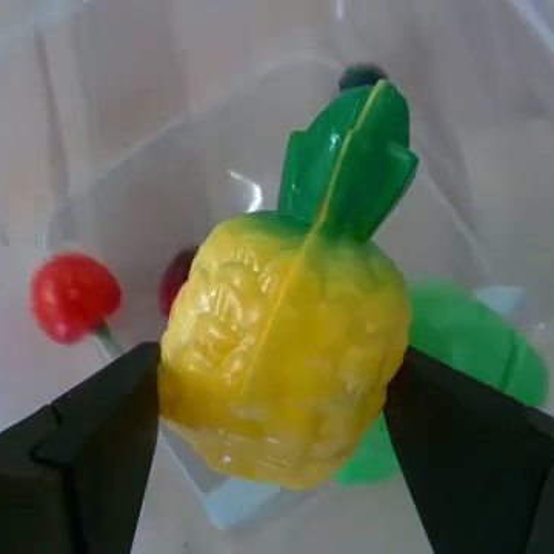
Q: Which side edge of the image does the red tomato near (74,285) fail to be nearer to than the yellow toy pineapple near (287,336), left or right?
A: Right
Q: If the camera may only move in a straight line, which of the yellow toy pineapple near (287,336) or the red tomato near (74,285) is the longer trip to bump?
A: The red tomato
Q: If a vertical crop line were drawn between the red tomato near (74,285) and the yellow toy pineapple near (287,336), which side, right or left, should you keep to retain the yellow toy pineapple near (287,336)?
A: Right
